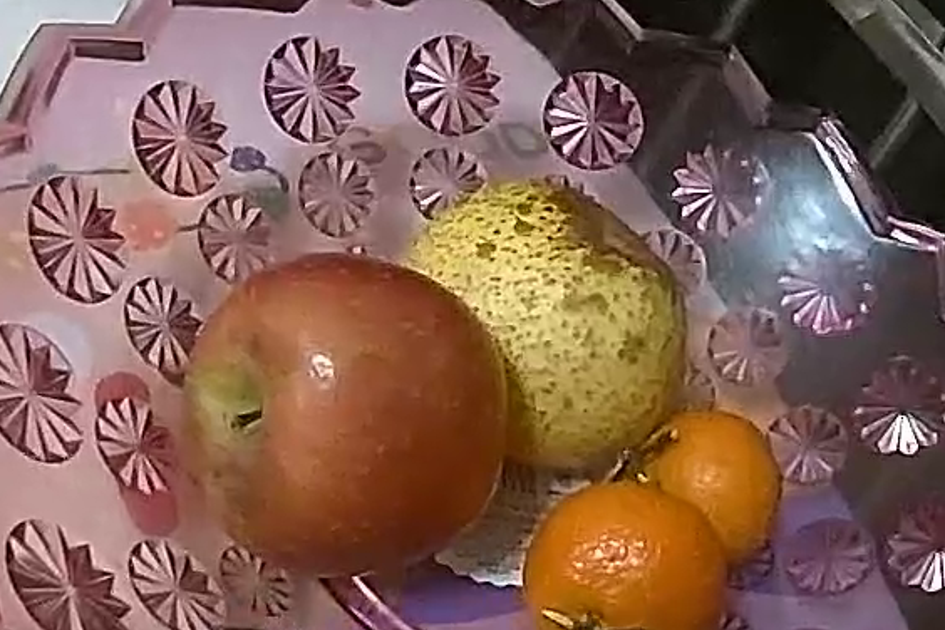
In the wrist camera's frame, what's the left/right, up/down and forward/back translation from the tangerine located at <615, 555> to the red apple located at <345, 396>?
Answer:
5.4 centimeters to the left, then 3.3 centimeters up, then 2.1 centimeters back
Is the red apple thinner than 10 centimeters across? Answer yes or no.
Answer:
yes
